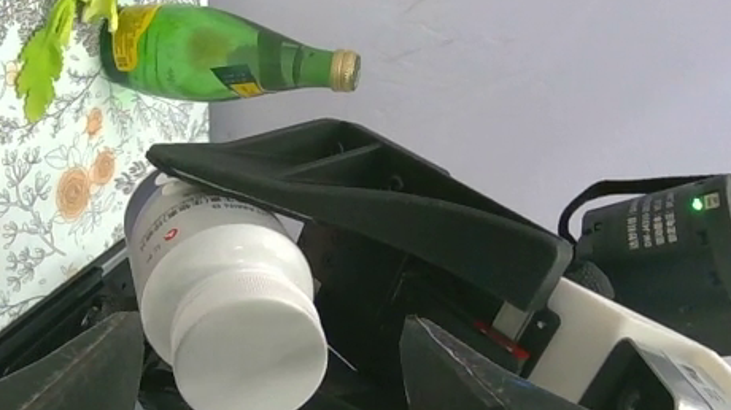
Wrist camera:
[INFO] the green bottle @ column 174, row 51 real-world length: 0.19m.
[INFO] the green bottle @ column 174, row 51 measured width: 0.06m.
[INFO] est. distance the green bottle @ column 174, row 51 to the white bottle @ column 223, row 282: 0.32m.
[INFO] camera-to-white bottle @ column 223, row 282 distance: 0.15m.
